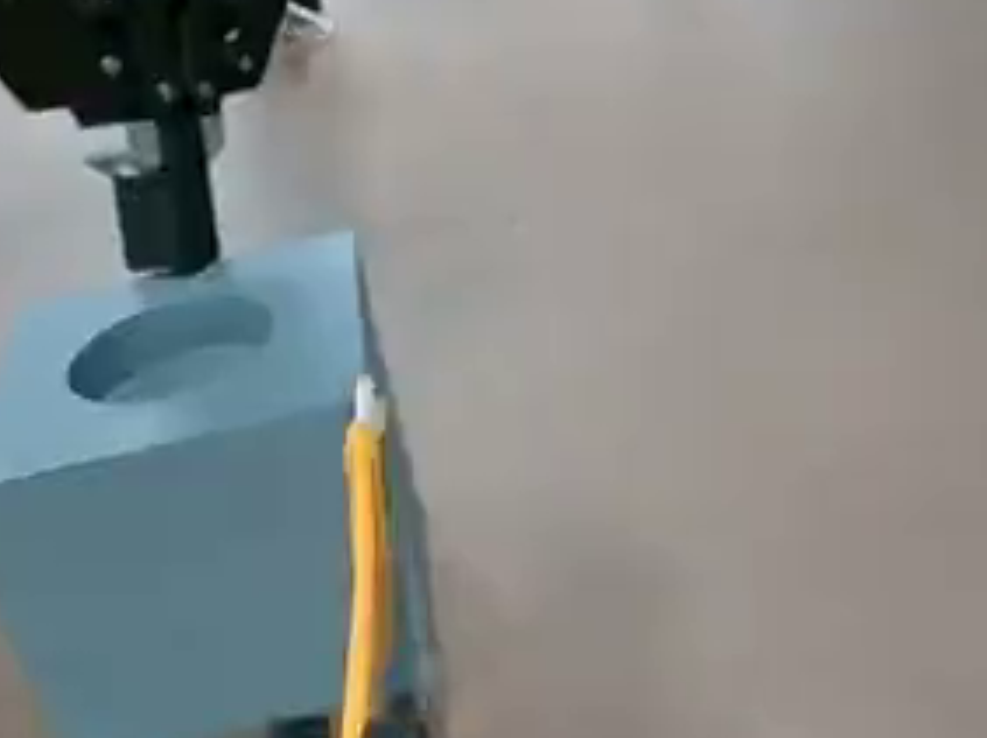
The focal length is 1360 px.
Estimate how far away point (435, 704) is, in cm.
30.4
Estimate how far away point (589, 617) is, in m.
0.321
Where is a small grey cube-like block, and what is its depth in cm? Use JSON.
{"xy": [141, 491], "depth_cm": 27.4}
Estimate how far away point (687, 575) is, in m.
0.327
